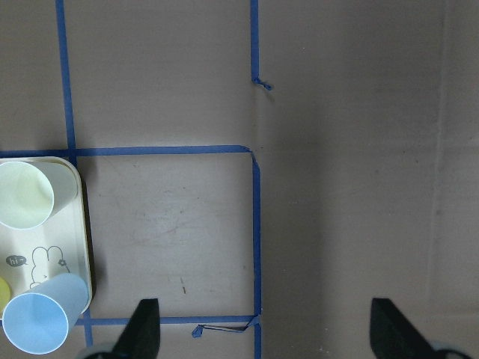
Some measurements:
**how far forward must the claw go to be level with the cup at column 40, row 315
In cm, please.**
27.4cm

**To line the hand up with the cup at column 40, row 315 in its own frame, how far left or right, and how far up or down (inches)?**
Left 10.9in, down 6.0in

